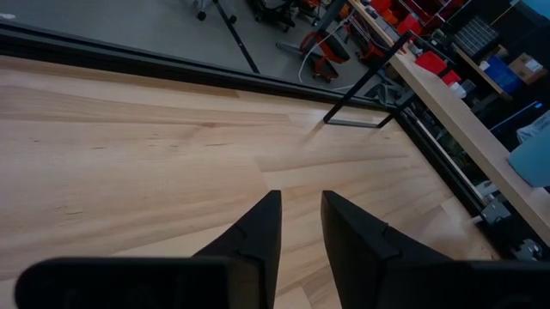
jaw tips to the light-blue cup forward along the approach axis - 23.7 centimetres
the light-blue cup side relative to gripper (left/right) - right
